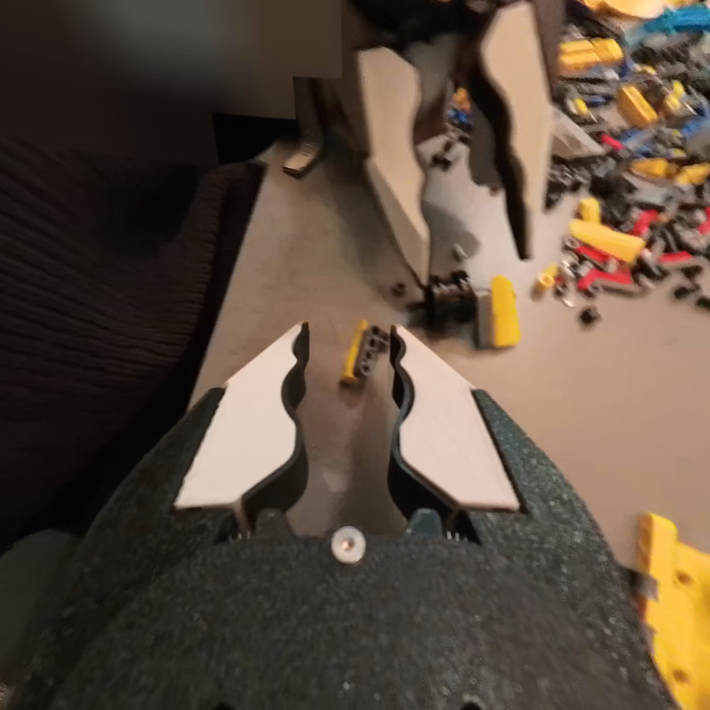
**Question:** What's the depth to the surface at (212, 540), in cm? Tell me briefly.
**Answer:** In camera coordinates, the surface at (212, 540) has a depth of 5.6 cm.

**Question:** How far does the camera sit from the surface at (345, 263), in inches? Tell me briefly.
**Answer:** Measured from the camera, the surface at (345, 263) is 8.0 in away.

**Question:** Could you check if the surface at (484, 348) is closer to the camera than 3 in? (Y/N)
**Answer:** N

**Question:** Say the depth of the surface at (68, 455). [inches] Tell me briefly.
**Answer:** The depth of the surface at (68, 455) is 5.1 in.

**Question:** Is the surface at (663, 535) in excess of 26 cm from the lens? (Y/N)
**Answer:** N

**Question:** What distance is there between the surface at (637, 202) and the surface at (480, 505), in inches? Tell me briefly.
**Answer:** The estimated distance from the surface at (480, 505) to the surface at (637, 202) is 9.2 in.

